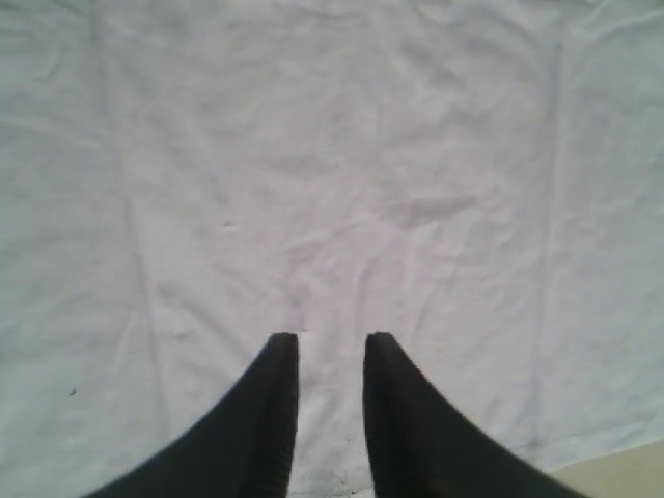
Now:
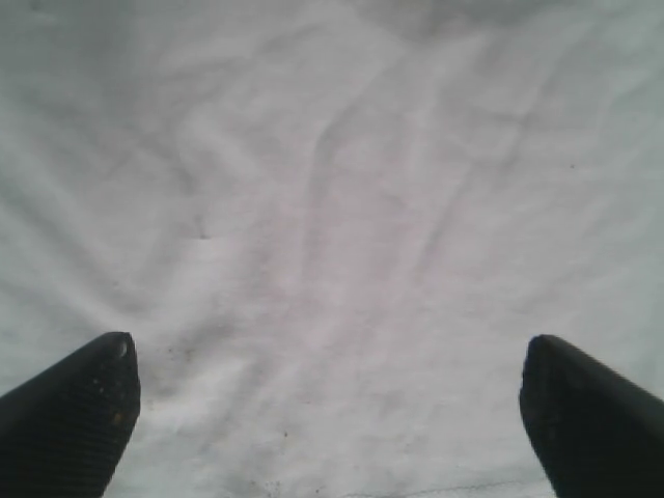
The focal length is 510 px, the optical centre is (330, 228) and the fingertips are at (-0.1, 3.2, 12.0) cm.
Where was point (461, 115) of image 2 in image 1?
[427, 259]
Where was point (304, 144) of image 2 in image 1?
[353, 278]
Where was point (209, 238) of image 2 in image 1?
[306, 331]
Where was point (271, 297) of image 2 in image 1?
[338, 361]
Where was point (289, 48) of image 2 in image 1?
[345, 233]
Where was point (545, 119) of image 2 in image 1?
[468, 257]
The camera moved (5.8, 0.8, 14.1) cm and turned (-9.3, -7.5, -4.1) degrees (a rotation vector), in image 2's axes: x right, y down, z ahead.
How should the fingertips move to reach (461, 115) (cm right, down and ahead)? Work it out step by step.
Match in image 1: (427, 259)
Lens distortion: small
Without the rotation = (427, 259) rotated by (9.3, 7.5, 4.1) degrees = (499, 185)
Parallax in y = 185 − 115 = 70 px
Pixels from centre = 185 − 228 = -43 px
Depth = (focal length × move down − pixels from centre × move ahead) / parallax = (510 × 0.8 − (-43) × 14.1) / 70 = (408 − (-606.3)) / 70 = 1014.3 / 70 = 14.5 cm
Right of the camera = (x − centre x) × depth / focal length = (461 − 330) × 14.5 / 510 = 3.7 cm
Down from the camera = (y − centre y) × depth / focal length = (115 − 228) × 14.5 / 510 = -3.2 cm
Offset = (right, down, depth) − fingertips = (3.7, -3.2, 14.5) − (-0.1, 3.2, 12.0) = (3.8, -6.4, 2.5) cm
Would the fingertips close on that exact spot? no
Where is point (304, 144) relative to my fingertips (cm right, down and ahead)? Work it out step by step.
Match in image 1: (353, 278)
Lens distortion: small
Without the rotation = (353, 278) rotated by (9.3, 7.5, 4.1) degrees = (420, 199)
Parallax in x = 420 − 304 = 116 px
Pixels from centre = 420 − 330 = 90 px
Depth = (focal length × move right − pixels from centre × move ahead) / parallax = (510 × 5.8 − 90 × 14.1) / 116 = (2958 − 1269) / 116 = 1689 / 116 = 14.6 cm
Right of the camera = (x − centre x) × depth / focal length = (304 − 330) × 14.6 / 510 = -0.7 cm
Down from the camera = (y − centre y) × depth / focal length = (144 − 228) × 14.6 / 510 = -2.4 cm
Offset = (right, down, depth) − fingertips = (-0.7, -2.4, 14.6) − (-0.1, 3.2, 12.0) = (-0.6, -5.6, 2.6) cm
Would the fingertips close on that exact spot? no
